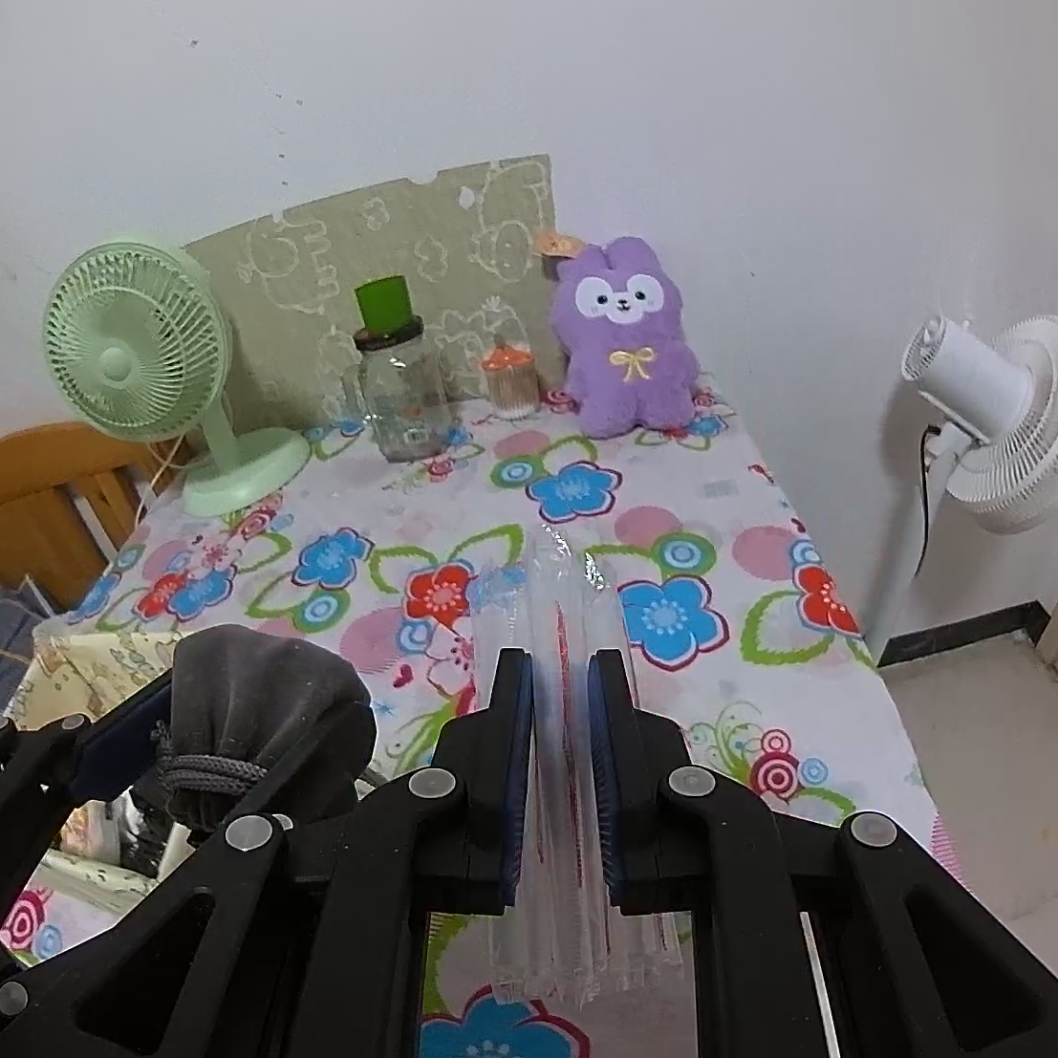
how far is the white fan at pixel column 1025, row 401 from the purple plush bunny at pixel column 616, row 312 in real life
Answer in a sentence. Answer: They're about 49.3 centimeters apart.
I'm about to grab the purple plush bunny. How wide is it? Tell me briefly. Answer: About 12.0 centimeters, judging by the image.
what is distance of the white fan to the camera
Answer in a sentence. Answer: The camera is 51.3 centimeters from the white fan.
